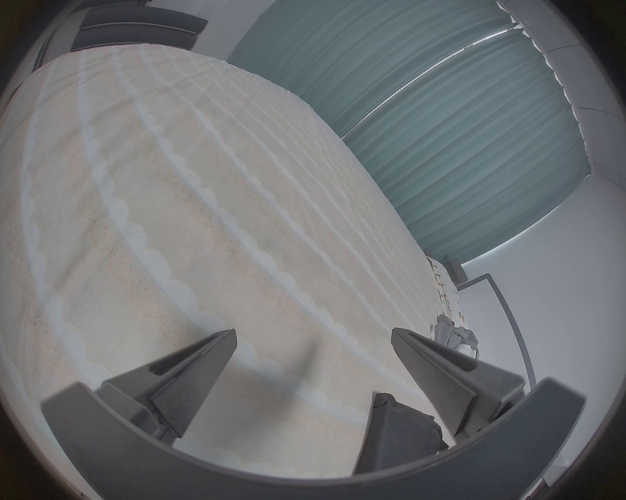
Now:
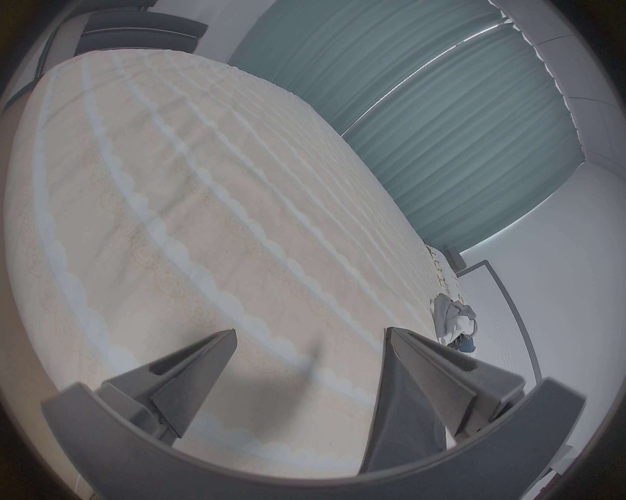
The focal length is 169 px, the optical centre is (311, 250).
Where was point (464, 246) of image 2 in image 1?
[466, 257]
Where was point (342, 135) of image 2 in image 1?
[343, 138]
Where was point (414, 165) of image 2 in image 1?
[417, 172]
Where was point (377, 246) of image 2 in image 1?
[374, 277]
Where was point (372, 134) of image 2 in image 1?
[374, 137]
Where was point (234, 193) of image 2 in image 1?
[156, 235]
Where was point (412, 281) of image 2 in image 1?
[413, 310]
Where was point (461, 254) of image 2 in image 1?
[462, 266]
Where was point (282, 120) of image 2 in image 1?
[268, 118]
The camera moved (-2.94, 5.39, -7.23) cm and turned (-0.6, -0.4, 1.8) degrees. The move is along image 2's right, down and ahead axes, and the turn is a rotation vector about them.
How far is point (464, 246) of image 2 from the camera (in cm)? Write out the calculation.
Same point in image 1: (466, 257)
Lens distortion: too large to triangulate
Depth by eye ≈ 145.0 cm
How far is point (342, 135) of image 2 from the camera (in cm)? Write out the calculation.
Same point in image 1: (343, 138)
Lens distortion: too large to triangulate
Depth by eye ≈ 133.5 cm
